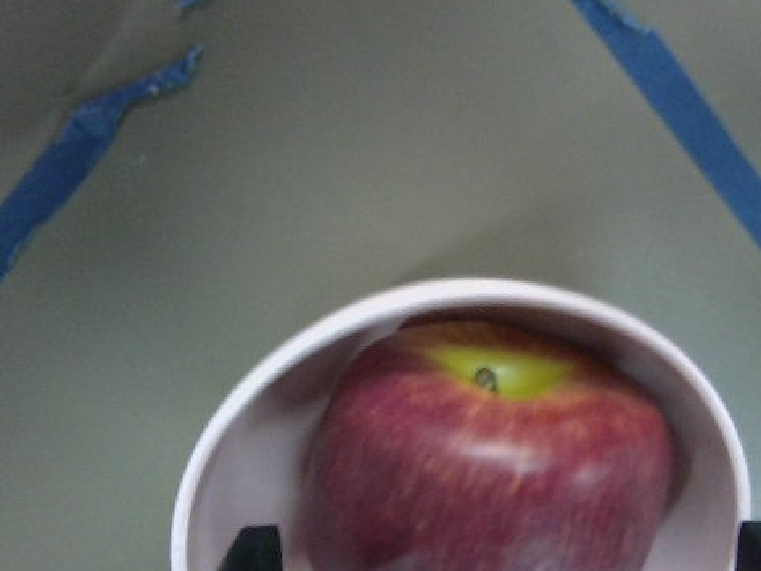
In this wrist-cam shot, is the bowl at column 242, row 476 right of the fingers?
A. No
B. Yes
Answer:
A
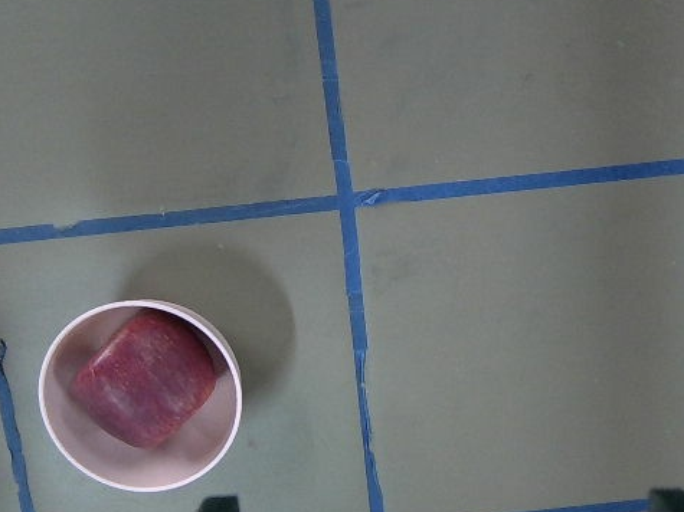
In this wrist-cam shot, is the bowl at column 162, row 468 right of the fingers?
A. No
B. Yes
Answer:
A
